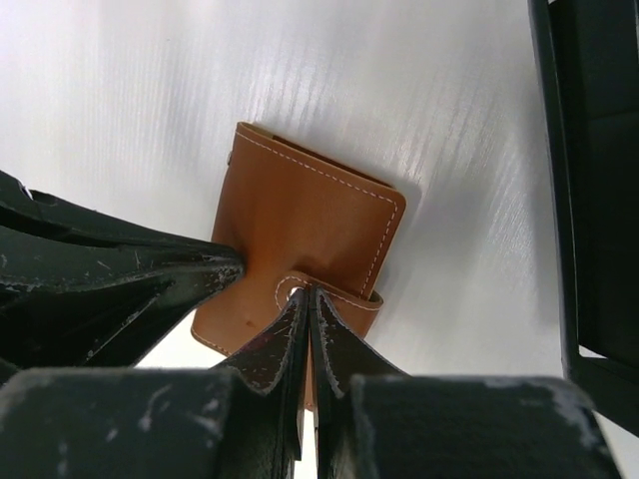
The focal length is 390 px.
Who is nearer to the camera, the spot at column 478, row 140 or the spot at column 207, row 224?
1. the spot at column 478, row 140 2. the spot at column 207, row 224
1
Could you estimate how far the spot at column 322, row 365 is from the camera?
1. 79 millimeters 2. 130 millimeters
1
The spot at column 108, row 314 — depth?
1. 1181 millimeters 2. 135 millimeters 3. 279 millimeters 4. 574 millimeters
2
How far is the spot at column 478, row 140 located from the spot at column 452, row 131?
9 millimeters
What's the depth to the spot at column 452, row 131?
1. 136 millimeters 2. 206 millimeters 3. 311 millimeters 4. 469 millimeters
1
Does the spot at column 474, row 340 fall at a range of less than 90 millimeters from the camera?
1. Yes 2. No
2
